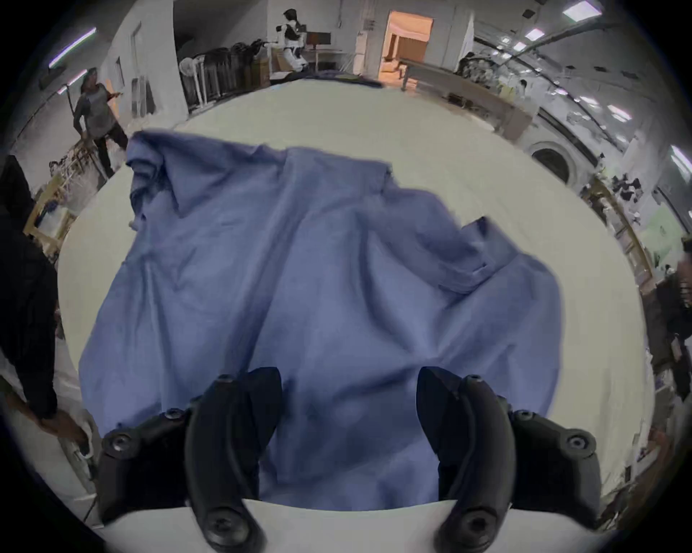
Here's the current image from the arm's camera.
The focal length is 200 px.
Give an estimate of the distance between point (499, 165) and point (480, 192).
1: 371 millimeters
2: 660 millimeters
3: 1174 millimeters
4: 209 millimeters
Answer: 4
Does point (456, 165) appear deeper in the image than point (439, 113)?
1: Yes
2: No
Answer: 2
When you look at this picture and think about how far things are from the camera, which would you say is nearer, point (485, 159) or point (476, 136)?
1: point (485, 159)
2: point (476, 136)
Answer: 1
Estimate how far from the lens point (499, 165) is.
1: 192 millimeters
2: 322 millimeters
3: 68 millimeters
4: 115 millimeters
Answer: 2
How far is point (378, 126) from me, looking through this camera?
1: 472 millimeters
2: 293 millimeters
3: 760 millimeters
Answer: 2
I need the actual distance from point (485, 159) to point (456, 165), not the on-screen one.
1: 146 millimeters
2: 91 millimeters
3: 235 millimeters
4: 379 millimeters
Answer: 1
